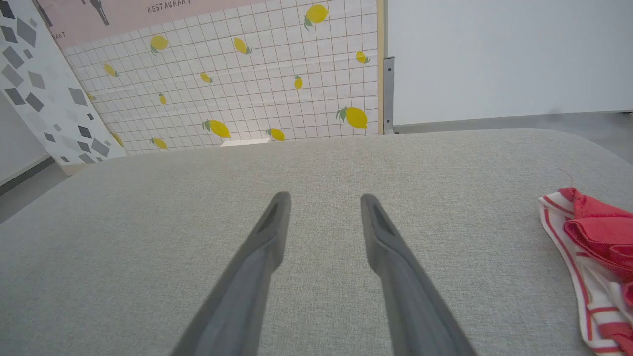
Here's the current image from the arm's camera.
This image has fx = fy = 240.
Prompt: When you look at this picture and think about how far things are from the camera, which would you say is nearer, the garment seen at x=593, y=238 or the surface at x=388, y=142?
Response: the garment seen at x=593, y=238

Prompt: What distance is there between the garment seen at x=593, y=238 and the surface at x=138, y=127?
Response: 1.438 m

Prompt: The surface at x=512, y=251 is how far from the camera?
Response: 0.223 m

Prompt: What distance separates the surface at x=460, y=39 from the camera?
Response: 0.910 m

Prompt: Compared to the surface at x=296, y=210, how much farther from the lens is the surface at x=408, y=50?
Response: 0.648 m

